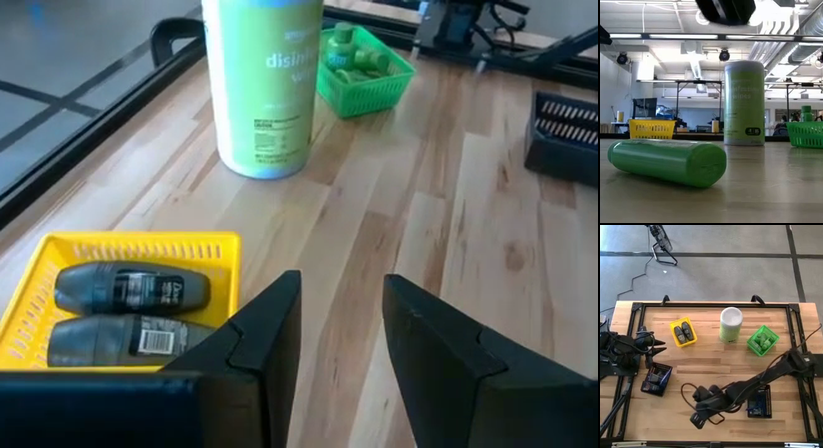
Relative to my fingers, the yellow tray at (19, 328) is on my left.
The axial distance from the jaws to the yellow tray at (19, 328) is 5.3 in.
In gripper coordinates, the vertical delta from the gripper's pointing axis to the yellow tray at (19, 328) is 4.0 in down.
